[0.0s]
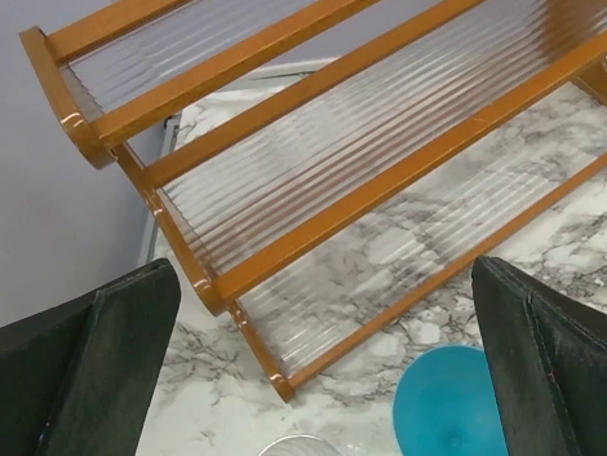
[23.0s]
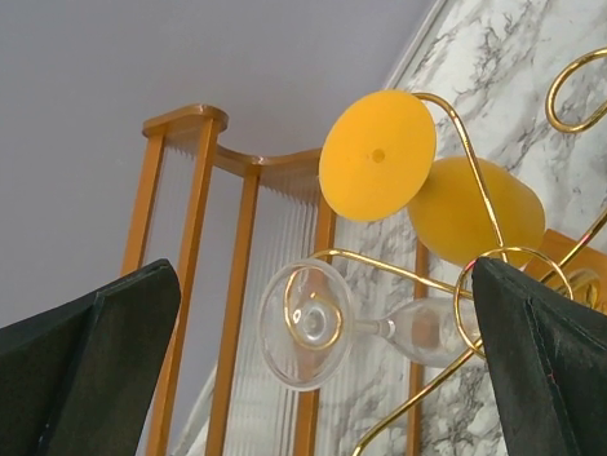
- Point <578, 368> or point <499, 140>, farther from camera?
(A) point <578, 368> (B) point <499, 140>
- B
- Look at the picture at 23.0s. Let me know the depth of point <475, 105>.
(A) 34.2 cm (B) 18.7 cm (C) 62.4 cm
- C
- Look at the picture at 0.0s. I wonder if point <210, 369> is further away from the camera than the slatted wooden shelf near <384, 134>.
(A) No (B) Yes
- A
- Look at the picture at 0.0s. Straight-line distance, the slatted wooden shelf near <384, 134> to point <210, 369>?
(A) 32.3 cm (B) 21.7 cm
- A
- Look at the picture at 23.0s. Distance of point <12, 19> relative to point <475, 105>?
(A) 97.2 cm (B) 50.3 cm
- B
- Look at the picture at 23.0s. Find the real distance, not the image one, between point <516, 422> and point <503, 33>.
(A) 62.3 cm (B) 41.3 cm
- A
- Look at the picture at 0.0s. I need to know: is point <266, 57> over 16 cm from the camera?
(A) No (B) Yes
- B
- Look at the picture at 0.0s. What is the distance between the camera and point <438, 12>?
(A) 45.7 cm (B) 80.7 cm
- A
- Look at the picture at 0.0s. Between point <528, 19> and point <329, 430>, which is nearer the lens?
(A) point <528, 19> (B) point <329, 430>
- B
